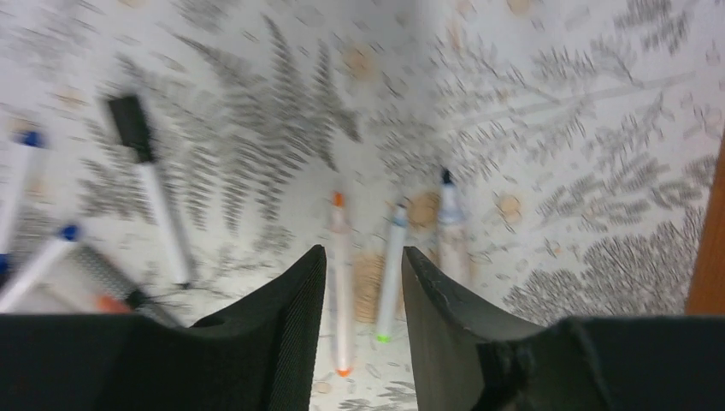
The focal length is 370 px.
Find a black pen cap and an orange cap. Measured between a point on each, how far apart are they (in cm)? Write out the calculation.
Black pen cap: pixel (126, 110), depth ≈ 17.8 cm
Orange cap: pixel (338, 199), depth ≈ 19.1 cm
Gap in the image plane ≈ 11.1 cm
Depth gap = 19.1 - 17.8 = 1.3 cm
Total distance = √(gap in the image plane² + depth gap²) = √(11.1² + 1.3²) = 11.2 cm
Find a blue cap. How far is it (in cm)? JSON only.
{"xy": [31, 136], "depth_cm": 18.2}
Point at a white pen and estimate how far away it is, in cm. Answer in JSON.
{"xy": [398, 227], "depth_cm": 20.0}
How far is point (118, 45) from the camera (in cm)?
17.2
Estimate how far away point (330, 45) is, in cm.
17.2
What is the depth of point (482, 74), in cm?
17.6
